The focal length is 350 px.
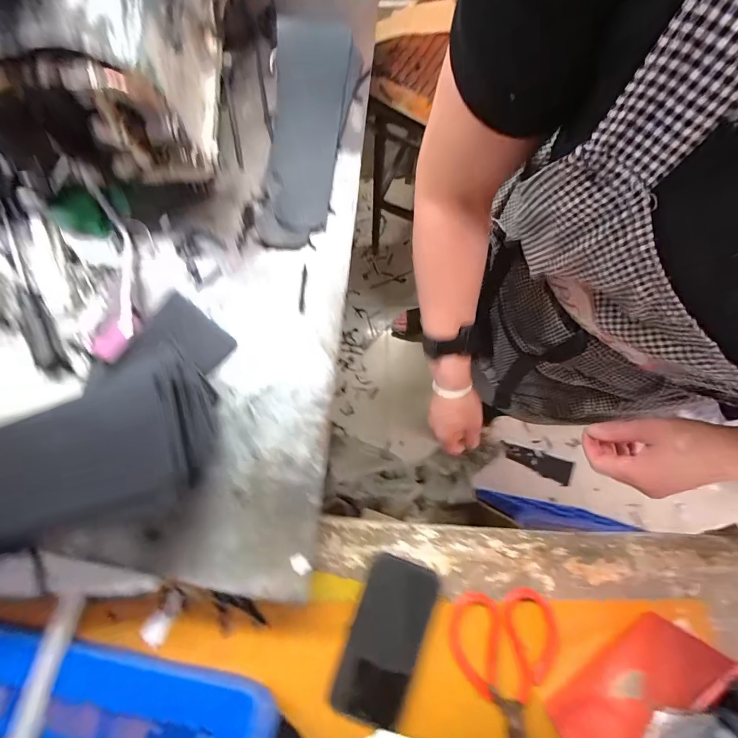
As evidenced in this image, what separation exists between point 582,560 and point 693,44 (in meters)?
0.438

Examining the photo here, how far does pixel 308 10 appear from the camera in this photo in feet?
1.405

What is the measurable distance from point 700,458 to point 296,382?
36.5cm

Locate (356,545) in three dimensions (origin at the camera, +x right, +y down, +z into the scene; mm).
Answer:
(-14, 199, 401)

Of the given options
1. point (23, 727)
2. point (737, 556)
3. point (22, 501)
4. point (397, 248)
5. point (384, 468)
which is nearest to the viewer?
point (22, 501)

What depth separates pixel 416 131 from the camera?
64.5 centimetres

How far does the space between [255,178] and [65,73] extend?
16.6cm

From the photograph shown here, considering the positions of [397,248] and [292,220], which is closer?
[292,220]

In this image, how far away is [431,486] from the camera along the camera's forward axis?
34.83 inches

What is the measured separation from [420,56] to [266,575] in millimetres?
847

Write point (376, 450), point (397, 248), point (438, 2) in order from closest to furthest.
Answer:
1. point (438, 2)
2. point (376, 450)
3. point (397, 248)

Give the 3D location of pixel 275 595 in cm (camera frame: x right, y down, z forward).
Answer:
(-8.3, 20.1, 31.4)

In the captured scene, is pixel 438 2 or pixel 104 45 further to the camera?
pixel 438 2

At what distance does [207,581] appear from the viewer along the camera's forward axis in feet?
1.035

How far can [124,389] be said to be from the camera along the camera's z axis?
32.1cm

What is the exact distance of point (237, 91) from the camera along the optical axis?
0.427m

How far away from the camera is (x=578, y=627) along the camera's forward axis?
409mm

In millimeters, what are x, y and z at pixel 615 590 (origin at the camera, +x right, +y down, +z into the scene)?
(268, 241, 385)

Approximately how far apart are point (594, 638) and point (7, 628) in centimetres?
61.6

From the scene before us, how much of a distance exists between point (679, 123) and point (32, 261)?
0.538 meters

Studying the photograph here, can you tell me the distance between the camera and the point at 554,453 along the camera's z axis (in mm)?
1107

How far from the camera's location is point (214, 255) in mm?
389

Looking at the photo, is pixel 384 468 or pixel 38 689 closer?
pixel 38 689
